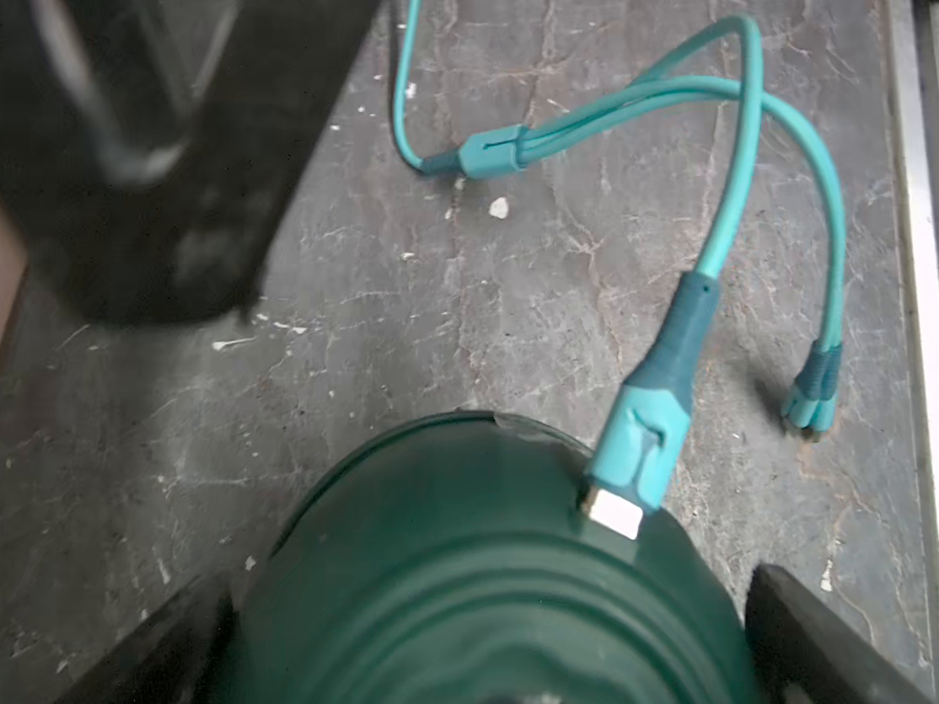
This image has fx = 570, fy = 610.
* **distance from fingertips to the teal plug at column 648, row 424:** 0.044 m.
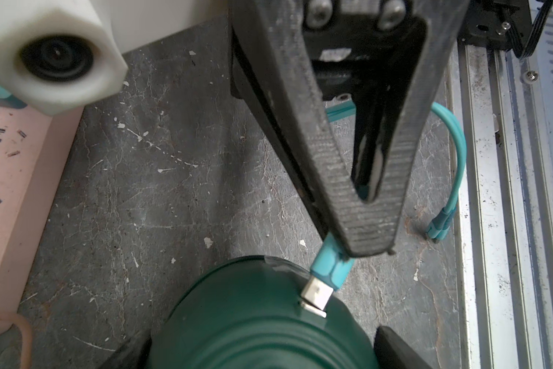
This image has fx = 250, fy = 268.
* **distance from fingertips to the green grinder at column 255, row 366:** 0.032 m.
